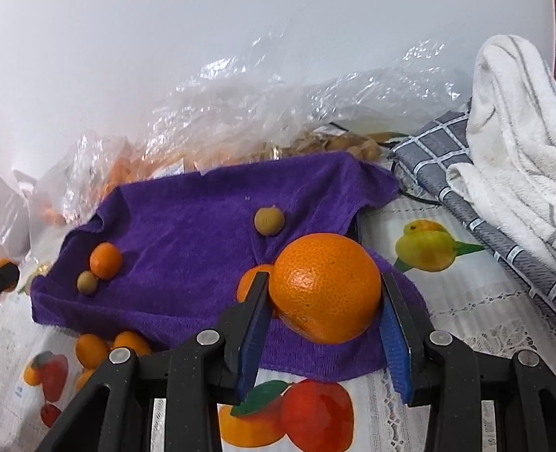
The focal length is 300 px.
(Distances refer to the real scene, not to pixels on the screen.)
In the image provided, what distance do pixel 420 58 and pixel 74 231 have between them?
0.454m

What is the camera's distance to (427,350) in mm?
70

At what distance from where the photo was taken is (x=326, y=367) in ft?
0.531

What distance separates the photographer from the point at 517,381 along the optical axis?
0.050 meters

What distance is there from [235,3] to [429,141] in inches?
12.12

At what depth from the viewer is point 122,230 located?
0.357m

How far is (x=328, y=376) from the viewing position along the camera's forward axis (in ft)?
0.536

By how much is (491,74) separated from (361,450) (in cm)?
31.1

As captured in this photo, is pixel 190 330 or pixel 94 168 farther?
pixel 94 168

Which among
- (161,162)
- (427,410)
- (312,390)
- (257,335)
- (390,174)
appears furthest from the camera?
(161,162)

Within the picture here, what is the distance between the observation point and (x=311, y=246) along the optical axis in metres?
0.105

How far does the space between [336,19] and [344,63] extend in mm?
64

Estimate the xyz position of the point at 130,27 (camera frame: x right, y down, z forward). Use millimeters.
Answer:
(-240, -290, 347)

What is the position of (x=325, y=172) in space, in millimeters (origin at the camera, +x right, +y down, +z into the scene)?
(48, -54, 299)

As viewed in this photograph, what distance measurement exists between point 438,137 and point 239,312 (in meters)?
0.280

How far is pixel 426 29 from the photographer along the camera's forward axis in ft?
1.011

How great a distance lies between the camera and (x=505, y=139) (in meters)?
0.186

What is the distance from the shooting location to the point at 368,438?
130 millimetres

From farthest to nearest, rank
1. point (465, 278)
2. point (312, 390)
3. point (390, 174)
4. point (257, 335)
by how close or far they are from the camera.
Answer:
point (390, 174), point (465, 278), point (312, 390), point (257, 335)

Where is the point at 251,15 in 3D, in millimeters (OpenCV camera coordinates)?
(-46, -276, 332)

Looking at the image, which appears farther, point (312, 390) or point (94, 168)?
point (94, 168)

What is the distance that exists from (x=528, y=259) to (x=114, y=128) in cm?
58.7

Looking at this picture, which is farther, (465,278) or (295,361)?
(465,278)
